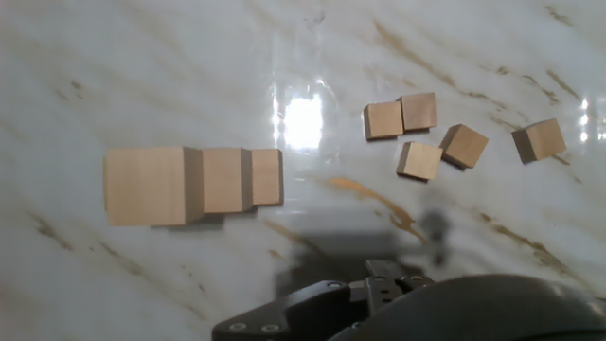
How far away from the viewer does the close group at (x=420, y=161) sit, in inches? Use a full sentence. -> The distance from the camera to the close group at (x=420, y=161) is 15 inches.
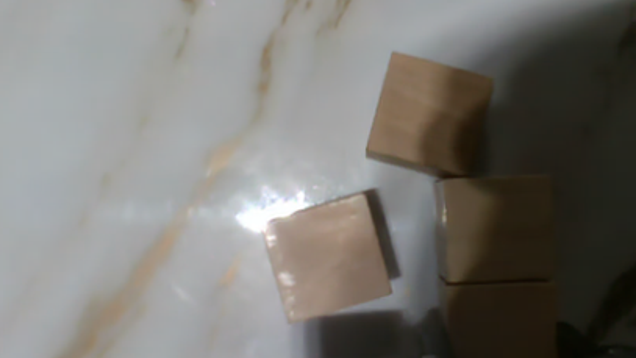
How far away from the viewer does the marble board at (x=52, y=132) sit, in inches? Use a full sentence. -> The distance from the camera to the marble board at (x=52, y=132) is 9 inches.
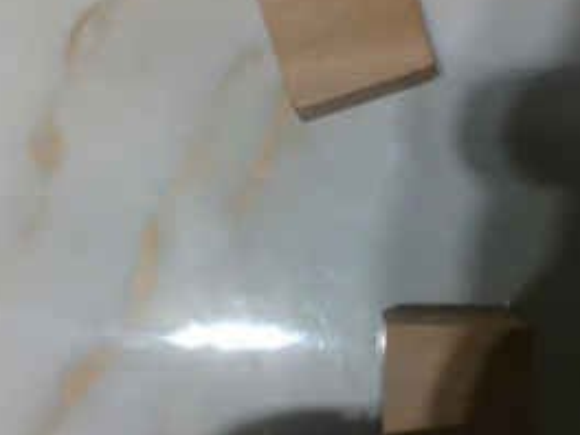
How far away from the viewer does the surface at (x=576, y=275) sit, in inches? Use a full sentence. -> The distance from the camera to the surface at (x=576, y=275) is 9 inches.
